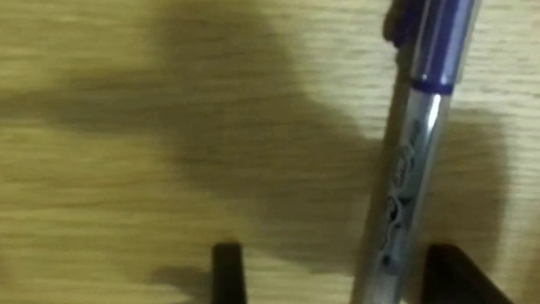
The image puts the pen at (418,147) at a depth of 5.9 in.
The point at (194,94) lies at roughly 5.9 in from the camera.
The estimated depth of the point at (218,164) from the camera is 6.1 in.
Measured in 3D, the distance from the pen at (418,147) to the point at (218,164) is 1.8 in.
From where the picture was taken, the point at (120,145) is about 6.0 in away.
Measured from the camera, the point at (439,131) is 5.9 in away.
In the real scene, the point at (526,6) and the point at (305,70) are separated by 1.9 in, point to point.
